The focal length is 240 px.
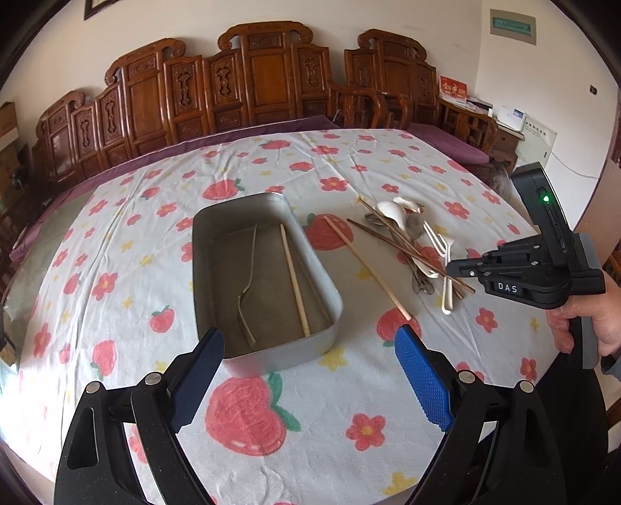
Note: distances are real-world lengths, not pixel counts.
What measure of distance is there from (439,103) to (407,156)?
1.232m

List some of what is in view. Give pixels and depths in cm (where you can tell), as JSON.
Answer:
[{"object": "desk", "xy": [248, 412], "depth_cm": 17.5}, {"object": "white cloth", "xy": [116, 249], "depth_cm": 31.5}, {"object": "pale wall", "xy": [465, 43]}]

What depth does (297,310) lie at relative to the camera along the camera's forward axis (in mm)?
246

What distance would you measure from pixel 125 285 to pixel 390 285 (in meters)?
0.357

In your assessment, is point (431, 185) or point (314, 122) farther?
point (314, 122)

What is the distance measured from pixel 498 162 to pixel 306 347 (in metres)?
1.846

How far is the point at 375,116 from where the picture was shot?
76.6 cm

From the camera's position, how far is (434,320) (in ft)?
0.774

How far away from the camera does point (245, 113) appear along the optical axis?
3.493 feet

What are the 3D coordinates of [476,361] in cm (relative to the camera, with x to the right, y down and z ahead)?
(18.1, 10.5, 19.8)

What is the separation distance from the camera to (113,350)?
199 millimetres

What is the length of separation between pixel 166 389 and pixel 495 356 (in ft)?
0.992

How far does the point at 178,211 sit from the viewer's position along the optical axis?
0.377m

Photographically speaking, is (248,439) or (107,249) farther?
(107,249)

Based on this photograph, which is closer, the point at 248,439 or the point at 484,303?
the point at 248,439

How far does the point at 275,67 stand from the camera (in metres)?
0.954

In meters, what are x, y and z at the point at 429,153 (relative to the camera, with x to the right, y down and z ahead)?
(0.352, -0.329, 0.589)

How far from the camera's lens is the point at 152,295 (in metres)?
0.256
